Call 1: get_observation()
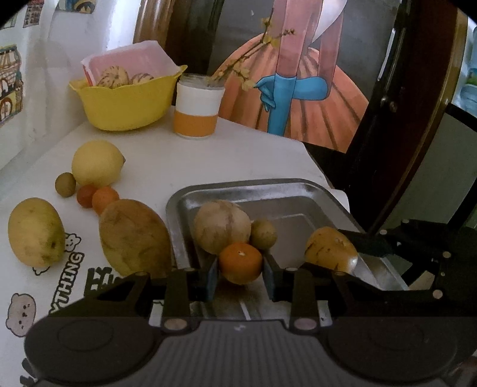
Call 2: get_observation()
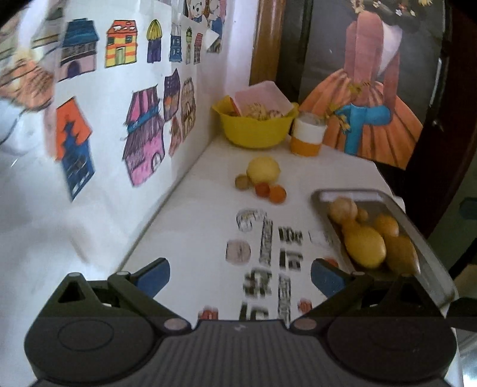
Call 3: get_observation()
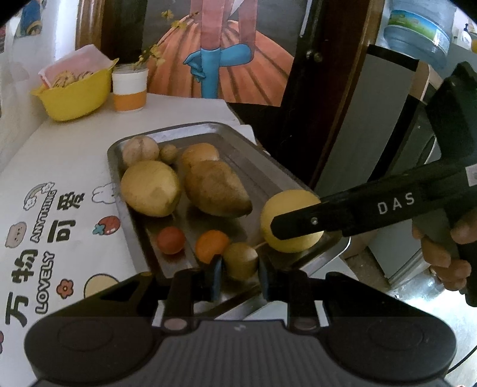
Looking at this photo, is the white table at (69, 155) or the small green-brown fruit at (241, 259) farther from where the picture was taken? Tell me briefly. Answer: I'd go with the white table.
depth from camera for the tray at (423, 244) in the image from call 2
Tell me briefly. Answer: Its depth is about 29.0 cm.
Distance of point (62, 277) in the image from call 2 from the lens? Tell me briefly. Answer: 13.7 cm, roughly.
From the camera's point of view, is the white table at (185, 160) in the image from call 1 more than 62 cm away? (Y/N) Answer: N.
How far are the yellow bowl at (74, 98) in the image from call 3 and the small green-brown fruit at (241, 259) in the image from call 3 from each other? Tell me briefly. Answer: My estimate is 43.5 cm.
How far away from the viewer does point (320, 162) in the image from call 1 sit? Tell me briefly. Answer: Its depth is about 82.4 cm.
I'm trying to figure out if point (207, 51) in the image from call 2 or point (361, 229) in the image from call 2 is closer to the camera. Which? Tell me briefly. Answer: Point (361, 229) in the image from call 2, it seems.
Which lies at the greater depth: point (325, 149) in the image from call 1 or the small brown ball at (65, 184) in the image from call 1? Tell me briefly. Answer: Point (325, 149) in the image from call 1 is the more distant one.
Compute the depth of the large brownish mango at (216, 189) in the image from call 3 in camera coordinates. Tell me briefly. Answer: I'd estimate 19.1 cm.
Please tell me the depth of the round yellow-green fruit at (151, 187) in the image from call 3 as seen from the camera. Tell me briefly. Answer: Close to 18.0 cm.
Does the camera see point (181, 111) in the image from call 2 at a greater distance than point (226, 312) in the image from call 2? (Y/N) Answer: Y.
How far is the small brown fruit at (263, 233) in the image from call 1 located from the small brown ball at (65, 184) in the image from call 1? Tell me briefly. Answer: ~21.1 cm
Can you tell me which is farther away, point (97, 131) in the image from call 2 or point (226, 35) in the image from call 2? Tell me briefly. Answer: Farther: point (226, 35) in the image from call 2
